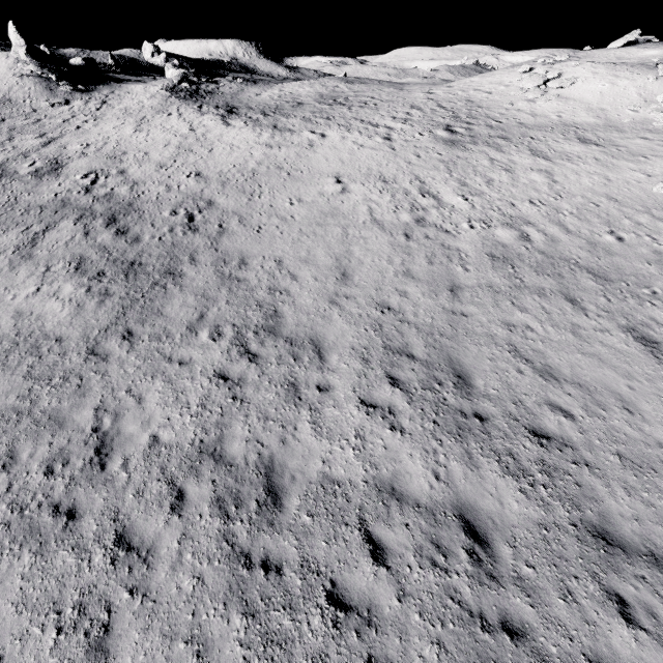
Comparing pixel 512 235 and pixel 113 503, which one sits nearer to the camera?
pixel 113 503

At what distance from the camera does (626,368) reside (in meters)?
9.54

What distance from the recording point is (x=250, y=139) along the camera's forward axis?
77.4 ft

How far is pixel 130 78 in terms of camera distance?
175 feet

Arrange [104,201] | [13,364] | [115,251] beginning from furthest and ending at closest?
[104,201], [115,251], [13,364]

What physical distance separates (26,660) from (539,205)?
21865 mm

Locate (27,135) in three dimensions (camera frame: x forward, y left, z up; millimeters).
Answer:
(24344, 22328, 14416)

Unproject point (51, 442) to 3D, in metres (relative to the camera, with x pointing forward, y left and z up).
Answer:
(7.79, 6.59, -2.62)

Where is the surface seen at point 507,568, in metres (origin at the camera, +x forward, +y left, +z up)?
(5.99, -3.17, -4.28)

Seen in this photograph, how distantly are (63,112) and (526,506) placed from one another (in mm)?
41854

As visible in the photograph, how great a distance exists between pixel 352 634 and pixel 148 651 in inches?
125

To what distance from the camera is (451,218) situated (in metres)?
16.0

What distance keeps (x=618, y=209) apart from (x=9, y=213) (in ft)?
94.4

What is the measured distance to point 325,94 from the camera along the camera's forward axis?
34375 millimetres

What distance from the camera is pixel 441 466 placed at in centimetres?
741

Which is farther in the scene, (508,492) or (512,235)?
(512,235)

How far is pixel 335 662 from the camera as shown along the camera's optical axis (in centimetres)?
506

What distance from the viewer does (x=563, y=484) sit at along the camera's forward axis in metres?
7.12

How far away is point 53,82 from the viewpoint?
3262cm

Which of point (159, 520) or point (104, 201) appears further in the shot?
point (104, 201)

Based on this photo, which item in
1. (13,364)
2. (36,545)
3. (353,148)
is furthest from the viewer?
(353,148)

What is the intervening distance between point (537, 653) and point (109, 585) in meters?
7.10

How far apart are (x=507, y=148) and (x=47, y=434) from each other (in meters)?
26.3
